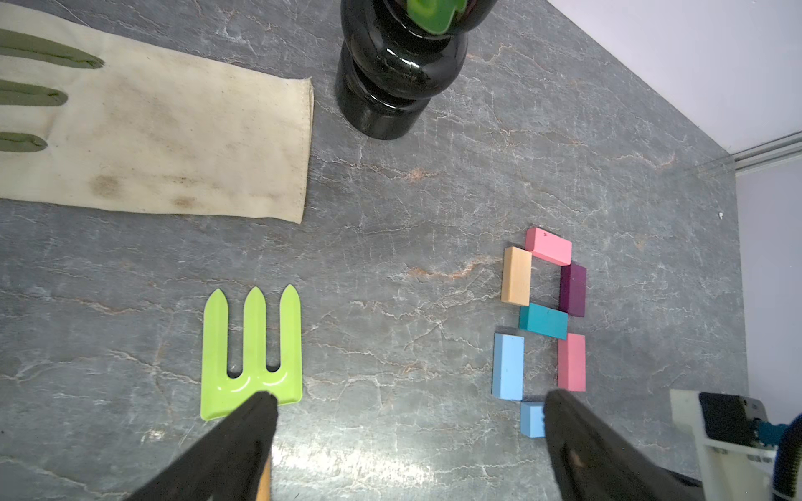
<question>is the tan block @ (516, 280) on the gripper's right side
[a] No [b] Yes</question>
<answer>[b] Yes</answer>
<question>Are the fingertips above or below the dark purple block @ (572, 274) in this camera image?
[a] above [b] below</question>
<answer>[b] below</answer>
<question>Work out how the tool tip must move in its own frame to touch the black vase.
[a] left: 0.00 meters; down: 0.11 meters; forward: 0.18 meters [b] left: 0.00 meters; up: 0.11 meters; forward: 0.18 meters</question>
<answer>[b] left: 0.00 meters; up: 0.11 meters; forward: 0.18 meters</answer>
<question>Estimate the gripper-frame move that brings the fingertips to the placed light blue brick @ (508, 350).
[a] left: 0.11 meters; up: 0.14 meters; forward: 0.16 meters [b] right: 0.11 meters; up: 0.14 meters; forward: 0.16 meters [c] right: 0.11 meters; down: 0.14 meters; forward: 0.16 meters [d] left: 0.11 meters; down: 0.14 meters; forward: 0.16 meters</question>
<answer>[c] right: 0.11 meters; down: 0.14 meters; forward: 0.16 meters</answer>
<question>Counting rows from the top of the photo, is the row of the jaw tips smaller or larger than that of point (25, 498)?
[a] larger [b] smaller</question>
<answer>[b] smaller</answer>
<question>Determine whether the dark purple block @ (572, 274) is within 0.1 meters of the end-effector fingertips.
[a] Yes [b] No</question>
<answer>[b] No</answer>
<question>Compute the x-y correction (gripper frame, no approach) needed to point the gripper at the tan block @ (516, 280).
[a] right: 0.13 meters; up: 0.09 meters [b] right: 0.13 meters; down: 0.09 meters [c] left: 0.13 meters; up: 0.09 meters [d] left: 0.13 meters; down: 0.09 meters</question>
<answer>[b] right: 0.13 meters; down: 0.09 meters</answer>
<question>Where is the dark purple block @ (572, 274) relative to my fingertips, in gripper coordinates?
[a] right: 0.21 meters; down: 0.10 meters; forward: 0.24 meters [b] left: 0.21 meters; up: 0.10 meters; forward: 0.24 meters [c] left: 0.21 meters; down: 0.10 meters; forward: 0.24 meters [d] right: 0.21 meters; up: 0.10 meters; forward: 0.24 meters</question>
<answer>[a] right: 0.21 meters; down: 0.10 meters; forward: 0.24 meters</answer>
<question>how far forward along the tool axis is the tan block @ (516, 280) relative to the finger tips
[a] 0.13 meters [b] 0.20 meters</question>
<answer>[b] 0.20 meters</answer>
